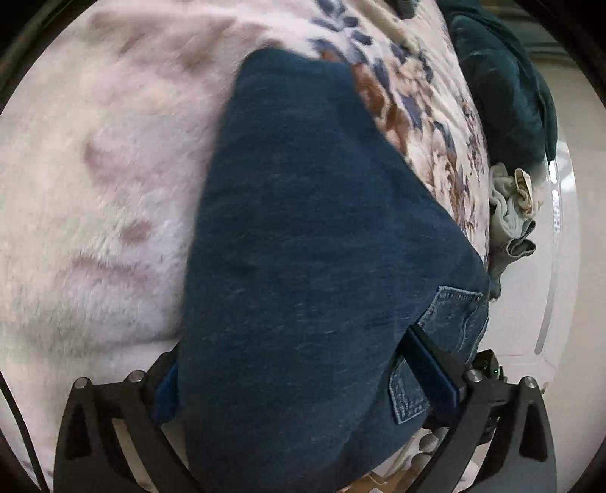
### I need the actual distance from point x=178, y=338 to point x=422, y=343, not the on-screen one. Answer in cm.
About 10.5 centimeters

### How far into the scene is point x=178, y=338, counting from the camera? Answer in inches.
About 3.2 inches

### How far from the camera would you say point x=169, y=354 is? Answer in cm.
About 7.4 centimeters

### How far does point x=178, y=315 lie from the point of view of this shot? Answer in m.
About 0.080 meters

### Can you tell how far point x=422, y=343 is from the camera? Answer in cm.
About 8.9 centimeters

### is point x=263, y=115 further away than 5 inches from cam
No

